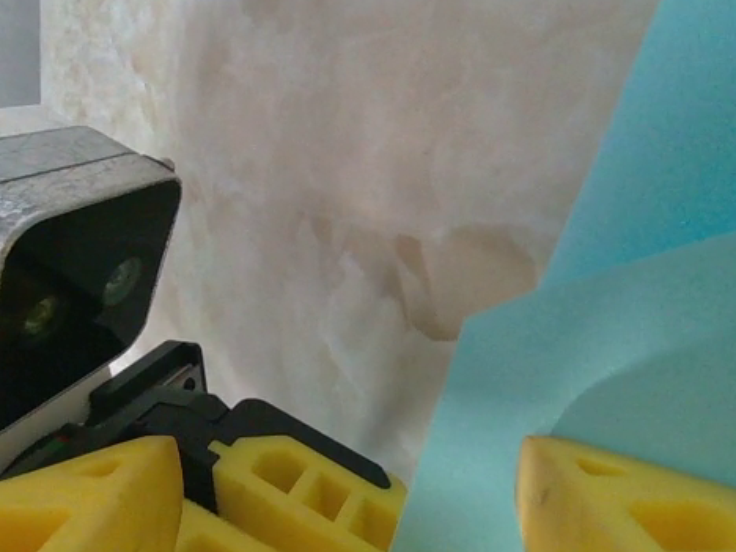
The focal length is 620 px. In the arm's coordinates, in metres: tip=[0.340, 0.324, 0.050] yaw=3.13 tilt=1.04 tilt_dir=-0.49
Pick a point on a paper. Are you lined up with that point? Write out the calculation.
Paper: pixel (694, 357)
Going straight down, the gripper lands at: (442, 442)
Offset right in the image: about 0.038 m
Offset up in the image: about 0.020 m
Image right, in the arm's axes = (cos(yaw), sin(yaw)) = (cos(3.13), sin(3.13)) = (-1.000, 0.012)
Image up, in the arm's axes = (-sin(yaw), cos(yaw)) = (-0.012, -1.000)
Move = offset right * image right + offset up * image up = 0.038 * (-1.000, 0.012) + 0.020 * (-0.012, -1.000) = (-0.038, -0.020) m
Target = tip + move = (0.340, 0.324) + (-0.038, -0.020) = (0.302, 0.304) m
Distance to move = sqrt((-0.038)^2 + (-0.020)^2) = 0.043 m
Lined up (within 0.02 m)? 0.043 >= 0.02, so no
